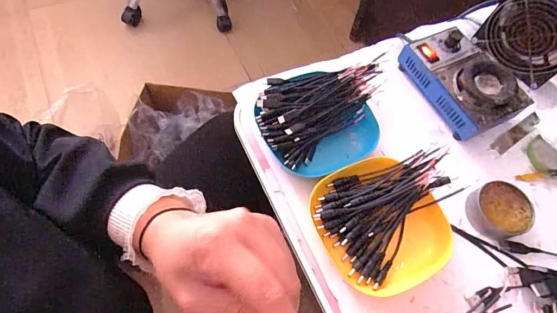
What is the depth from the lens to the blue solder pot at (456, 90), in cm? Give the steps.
Edges: (423, 37), (494, 127)
True span parallel to the image plane ≈ 15.4 cm
Apparent span = √((494 - 423)² + (127 - 37)²) = 115 px
Focal length ≈ 350 px
Depth = focal length · true span / apparent span = 350 · 15.4 / 115 = 46.9 cm
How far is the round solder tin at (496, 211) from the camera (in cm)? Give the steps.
Edges: (465, 212), (535, 212)
True span parallel to the image plane ≈ 8.2 cm
Apparent span = 535 - 465 = 70 px
Depth = focal length · true span / apparent span = 350 · 8.2 / 70 = 41.0 cm
